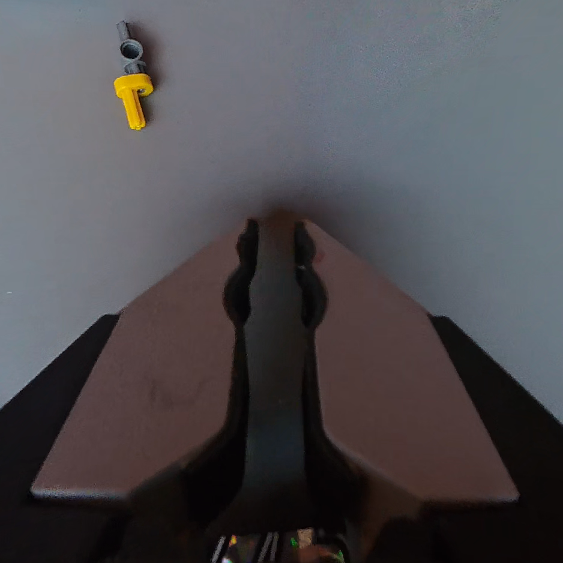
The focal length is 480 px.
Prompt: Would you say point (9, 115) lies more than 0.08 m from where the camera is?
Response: Yes

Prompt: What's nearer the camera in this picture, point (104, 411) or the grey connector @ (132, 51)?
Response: point (104, 411)

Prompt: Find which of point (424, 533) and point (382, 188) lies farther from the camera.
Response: point (382, 188)

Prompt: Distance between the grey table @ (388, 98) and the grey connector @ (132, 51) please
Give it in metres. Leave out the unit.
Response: 0.090

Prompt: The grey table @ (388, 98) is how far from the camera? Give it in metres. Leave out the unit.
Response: 0.174

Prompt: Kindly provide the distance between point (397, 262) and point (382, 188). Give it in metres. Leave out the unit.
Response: 0.027

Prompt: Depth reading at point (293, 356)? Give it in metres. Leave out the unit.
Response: 0.152

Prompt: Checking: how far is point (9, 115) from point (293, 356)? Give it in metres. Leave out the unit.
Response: 0.115

